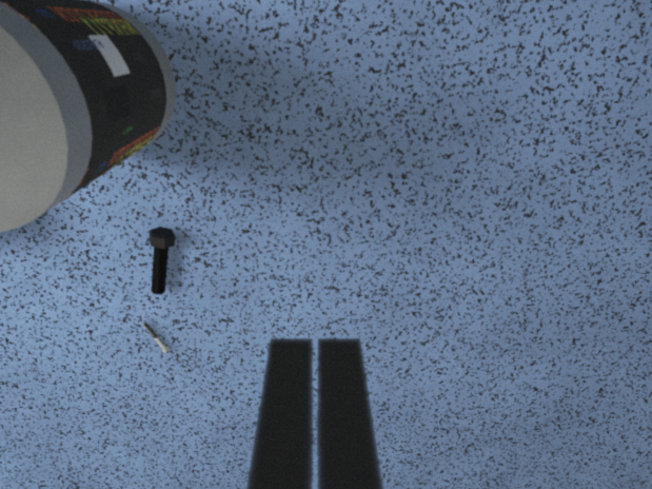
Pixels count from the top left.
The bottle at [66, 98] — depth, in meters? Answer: Maybe 0.121 m.
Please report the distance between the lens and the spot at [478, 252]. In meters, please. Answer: 0.254 m, roughly.
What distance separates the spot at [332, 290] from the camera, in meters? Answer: The spot at [332, 290] sits about 0.265 m away.
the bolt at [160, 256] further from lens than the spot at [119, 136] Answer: Yes
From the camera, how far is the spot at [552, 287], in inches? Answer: Estimated at 10.5 in.
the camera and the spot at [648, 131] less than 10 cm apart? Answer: No
